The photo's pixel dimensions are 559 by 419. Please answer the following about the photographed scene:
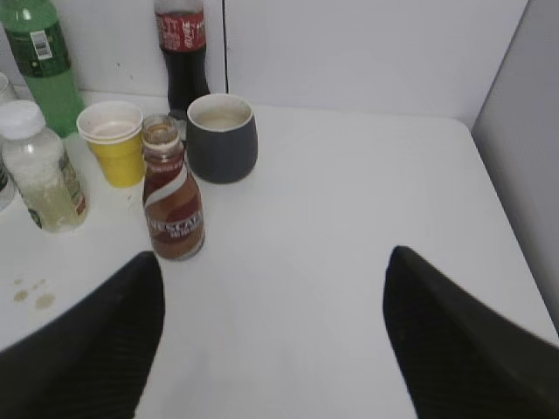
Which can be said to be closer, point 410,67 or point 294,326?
point 294,326

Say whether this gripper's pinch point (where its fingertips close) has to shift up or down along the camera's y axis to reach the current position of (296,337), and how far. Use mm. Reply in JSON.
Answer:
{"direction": "down", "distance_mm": 108}

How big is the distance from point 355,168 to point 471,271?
188 mm

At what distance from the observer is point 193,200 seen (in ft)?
1.334

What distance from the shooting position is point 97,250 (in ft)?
1.488

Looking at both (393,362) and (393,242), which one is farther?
(393,242)

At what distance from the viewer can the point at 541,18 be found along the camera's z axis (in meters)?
0.508

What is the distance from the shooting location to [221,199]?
20.23 inches

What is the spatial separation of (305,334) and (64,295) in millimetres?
234

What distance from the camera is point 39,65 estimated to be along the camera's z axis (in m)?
0.503

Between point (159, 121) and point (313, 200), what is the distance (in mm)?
224

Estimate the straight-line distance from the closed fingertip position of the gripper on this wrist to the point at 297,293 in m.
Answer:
0.318

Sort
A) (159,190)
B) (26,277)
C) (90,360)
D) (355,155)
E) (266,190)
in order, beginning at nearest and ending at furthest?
(90,360) → (159,190) → (26,277) → (266,190) → (355,155)

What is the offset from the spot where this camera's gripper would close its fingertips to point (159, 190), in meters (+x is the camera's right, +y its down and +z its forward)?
(-0.108, -0.028, 0.263)

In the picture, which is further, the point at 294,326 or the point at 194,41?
the point at 194,41

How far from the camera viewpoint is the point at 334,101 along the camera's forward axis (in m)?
0.653

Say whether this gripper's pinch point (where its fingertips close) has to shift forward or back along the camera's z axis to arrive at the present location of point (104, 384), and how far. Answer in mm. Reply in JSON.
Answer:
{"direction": "back", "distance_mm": 38}

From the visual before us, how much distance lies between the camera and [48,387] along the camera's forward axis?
0.206 ft

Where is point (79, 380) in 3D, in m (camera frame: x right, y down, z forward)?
(-0.034, 0.031, 0.073)

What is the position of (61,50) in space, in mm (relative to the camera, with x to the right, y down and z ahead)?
(-261, -170, 513)

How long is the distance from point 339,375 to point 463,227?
0.783 ft

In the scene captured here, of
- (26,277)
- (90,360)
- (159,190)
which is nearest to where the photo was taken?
(90,360)

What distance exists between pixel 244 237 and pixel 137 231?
0.118 meters

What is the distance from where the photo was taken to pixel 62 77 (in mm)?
528

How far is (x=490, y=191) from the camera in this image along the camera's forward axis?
1.800ft

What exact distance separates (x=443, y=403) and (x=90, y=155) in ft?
1.827

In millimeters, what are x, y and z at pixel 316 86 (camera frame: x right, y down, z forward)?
(52, -158, 637)
